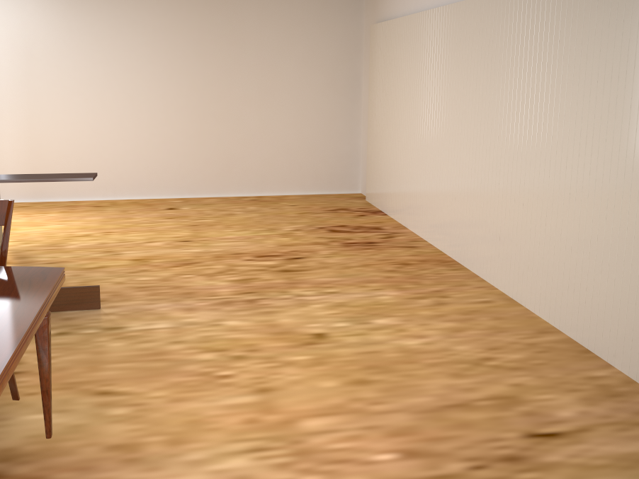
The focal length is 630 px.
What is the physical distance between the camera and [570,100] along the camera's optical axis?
333 cm

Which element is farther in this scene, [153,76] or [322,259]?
[153,76]

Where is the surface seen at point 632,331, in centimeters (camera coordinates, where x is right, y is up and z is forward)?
(146, -43, 302)

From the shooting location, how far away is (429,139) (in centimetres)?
523

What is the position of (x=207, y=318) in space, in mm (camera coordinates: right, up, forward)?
(-650, -451, 3670)

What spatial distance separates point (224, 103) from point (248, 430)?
16.6 feet

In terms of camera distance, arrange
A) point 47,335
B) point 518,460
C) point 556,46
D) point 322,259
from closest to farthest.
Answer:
point 47,335 → point 518,460 → point 556,46 → point 322,259

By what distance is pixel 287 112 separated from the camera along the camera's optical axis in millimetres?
7167

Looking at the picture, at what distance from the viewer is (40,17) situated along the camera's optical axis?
6.35 metres

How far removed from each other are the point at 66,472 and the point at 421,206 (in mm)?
3846

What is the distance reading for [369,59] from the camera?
6978mm

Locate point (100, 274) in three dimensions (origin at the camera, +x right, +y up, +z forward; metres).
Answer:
(-1.53, -0.25, 4.39)

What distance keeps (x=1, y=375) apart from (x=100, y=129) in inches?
233

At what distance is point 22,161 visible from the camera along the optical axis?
21.9 ft

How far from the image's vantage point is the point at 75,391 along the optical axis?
2.82 metres

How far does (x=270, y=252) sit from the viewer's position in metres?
5.00

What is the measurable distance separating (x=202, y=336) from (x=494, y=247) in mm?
2049

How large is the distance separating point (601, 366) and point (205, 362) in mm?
1933

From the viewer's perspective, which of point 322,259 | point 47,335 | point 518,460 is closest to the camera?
point 47,335

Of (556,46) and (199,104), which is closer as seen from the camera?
(556,46)

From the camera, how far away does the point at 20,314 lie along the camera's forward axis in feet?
5.39

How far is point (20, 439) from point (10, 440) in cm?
4

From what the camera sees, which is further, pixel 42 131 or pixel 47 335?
pixel 42 131
